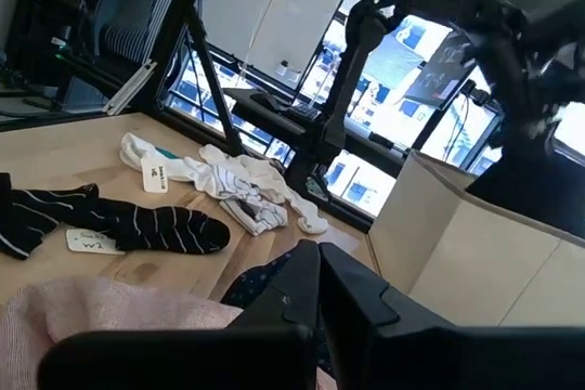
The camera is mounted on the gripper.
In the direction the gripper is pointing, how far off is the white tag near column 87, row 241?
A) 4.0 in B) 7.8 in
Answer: B
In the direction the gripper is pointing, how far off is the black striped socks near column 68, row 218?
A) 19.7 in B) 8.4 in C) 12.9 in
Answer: B
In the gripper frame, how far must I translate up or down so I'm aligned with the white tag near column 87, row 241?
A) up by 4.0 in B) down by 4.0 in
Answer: B
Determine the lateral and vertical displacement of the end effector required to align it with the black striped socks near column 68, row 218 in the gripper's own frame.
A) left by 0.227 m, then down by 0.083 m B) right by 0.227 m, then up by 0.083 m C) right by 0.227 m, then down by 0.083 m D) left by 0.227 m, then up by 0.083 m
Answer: A
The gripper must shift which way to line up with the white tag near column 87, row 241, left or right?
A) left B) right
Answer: A
